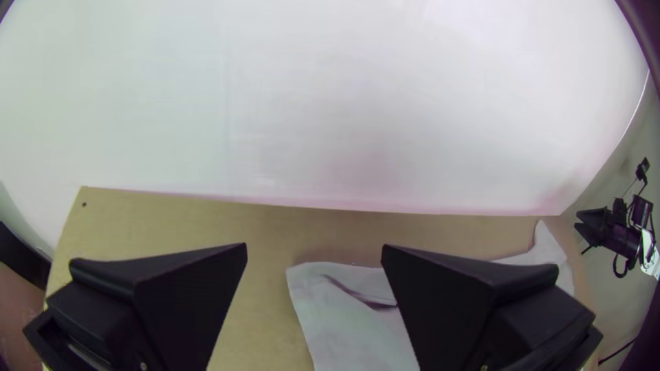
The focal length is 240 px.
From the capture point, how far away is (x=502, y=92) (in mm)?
180

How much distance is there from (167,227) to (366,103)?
8.75 inches

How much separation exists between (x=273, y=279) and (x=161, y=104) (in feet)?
0.59

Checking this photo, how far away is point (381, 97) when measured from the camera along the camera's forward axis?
0.18 m

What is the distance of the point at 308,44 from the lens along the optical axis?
142 millimetres

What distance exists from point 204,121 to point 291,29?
0.10m

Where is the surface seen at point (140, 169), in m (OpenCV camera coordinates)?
(-0.183, -0.020, 0.200)

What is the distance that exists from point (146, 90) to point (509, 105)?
0.36 metres

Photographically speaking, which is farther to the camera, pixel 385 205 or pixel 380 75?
pixel 385 205

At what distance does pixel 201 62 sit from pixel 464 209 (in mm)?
392

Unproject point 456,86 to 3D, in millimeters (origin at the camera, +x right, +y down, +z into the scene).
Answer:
(130, -94, 176)

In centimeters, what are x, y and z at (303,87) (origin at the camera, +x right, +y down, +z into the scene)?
(-0.9, -7.7, 16.9)

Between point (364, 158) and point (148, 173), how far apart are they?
0.23 meters

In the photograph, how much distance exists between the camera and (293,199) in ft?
0.86

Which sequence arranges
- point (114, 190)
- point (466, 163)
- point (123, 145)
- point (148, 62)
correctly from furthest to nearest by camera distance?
point (466, 163) → point (114, 190) → point (123, 145) → point (148, 62)

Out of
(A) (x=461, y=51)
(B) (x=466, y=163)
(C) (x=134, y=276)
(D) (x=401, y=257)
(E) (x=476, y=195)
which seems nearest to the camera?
(C) (x=134, y=276)

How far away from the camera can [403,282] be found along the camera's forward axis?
0.08m

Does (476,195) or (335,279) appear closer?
(335,279)

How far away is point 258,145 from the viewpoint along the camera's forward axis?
20.5 centimetres

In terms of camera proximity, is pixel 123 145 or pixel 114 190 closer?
pixel 123 145

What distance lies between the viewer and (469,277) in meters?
0.05

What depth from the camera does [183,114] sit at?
0.17 meters

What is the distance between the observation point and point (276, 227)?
238mm
